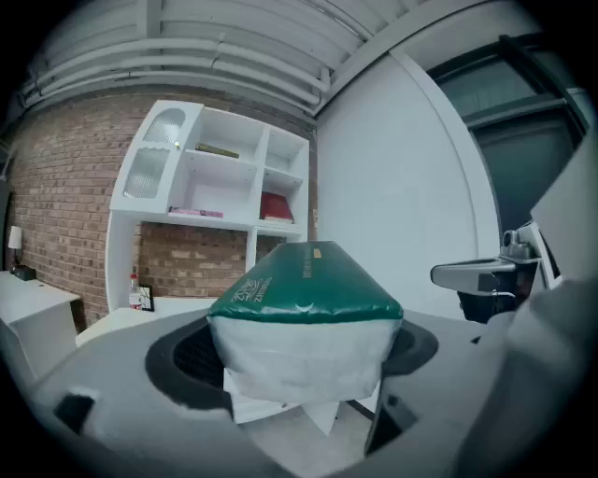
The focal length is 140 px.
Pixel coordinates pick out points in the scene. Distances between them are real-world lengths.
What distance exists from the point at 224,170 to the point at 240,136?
1.038 feet

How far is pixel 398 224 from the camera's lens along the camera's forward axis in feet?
2.22

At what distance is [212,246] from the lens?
81.8cm

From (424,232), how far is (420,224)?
0.161ft

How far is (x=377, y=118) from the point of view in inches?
30.06

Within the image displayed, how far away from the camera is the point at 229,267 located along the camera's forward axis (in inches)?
33.96

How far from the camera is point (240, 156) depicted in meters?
0.86

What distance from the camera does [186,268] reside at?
725mm

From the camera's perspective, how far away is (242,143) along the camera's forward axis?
855 mm

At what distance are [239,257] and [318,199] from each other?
85.0cm

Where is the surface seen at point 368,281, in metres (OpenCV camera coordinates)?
(0.040, 0.025, 0.074)

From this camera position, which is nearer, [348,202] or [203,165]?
[203,165]

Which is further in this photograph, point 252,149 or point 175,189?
point 252,149

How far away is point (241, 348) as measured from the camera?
0.204 ft

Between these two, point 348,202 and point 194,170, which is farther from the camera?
point 348,202

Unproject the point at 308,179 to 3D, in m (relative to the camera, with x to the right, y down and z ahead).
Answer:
(0.086, -0.550, 1.257)

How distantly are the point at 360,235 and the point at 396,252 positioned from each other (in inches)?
10.39
